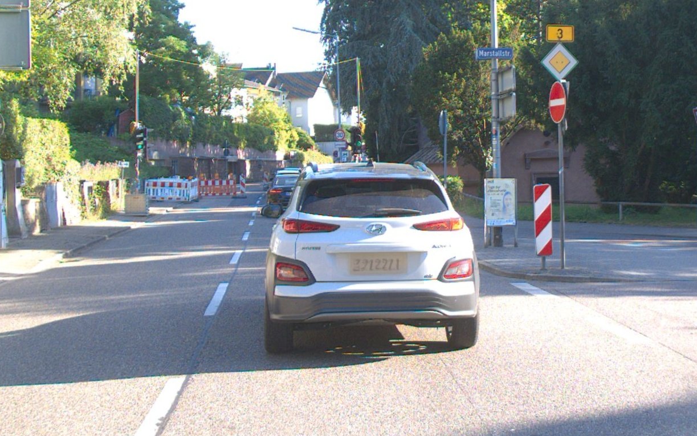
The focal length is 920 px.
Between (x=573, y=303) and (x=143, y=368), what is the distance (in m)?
5.16

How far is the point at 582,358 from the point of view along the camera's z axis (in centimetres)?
738

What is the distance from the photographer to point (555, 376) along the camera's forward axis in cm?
677

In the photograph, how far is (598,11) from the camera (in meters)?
27.1

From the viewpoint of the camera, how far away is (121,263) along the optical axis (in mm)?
17598

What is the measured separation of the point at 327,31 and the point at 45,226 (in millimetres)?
36707

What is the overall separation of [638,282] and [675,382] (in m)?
6.15

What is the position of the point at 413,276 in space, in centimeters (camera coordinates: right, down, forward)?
(49, 42, 700)

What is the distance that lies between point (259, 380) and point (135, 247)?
1532cm

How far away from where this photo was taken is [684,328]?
8818 mm

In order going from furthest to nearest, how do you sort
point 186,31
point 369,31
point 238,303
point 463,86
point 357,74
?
1. point 186,31
2. point 369,31
3. point 357,74
4. point 463,86
5. point 238,303

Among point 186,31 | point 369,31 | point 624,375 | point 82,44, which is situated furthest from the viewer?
point 186,31

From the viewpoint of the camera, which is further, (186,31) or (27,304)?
(186,31)

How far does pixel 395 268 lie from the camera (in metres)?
6.96

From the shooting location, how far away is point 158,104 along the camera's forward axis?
66774 millimetres

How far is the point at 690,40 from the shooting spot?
83.0ft

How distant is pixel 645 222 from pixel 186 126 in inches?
2081

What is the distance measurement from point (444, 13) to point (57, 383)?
50364mm

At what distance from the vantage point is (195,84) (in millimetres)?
75888

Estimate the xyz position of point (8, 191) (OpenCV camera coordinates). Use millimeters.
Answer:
(-8252, -635, 23285)

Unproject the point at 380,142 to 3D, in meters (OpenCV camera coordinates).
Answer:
(1.92, -4.32, 54.99)

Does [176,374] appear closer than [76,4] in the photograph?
Yes

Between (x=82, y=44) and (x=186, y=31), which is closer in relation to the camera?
(x=82, y=44)
